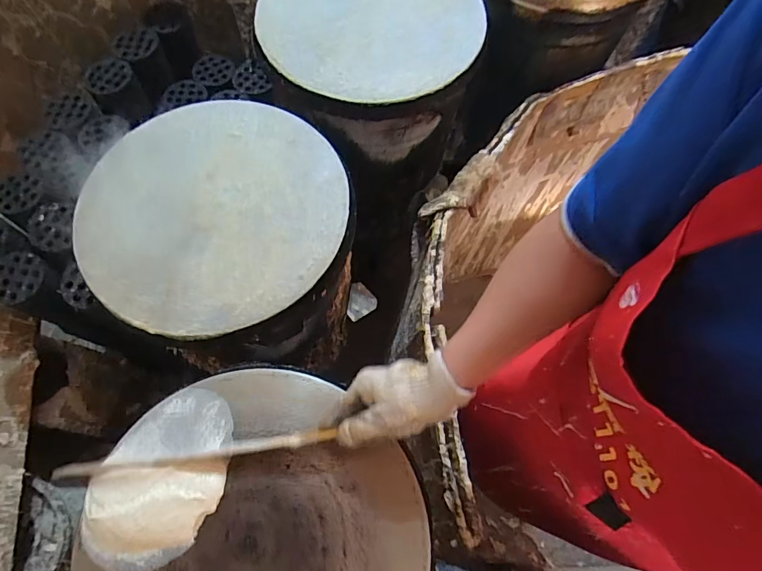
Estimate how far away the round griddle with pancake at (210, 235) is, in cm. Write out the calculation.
Edges: (72, 221), (349, 219)
Actual size ≈ 38.5 cm
Size in the image = √((349 - 72)² + (221 - 219)²) = 277 px
Focal length ≈ 430 px
Depth = focal length × actual size / size in the image = 430 × 38.5 / 277 = 59.8 cm
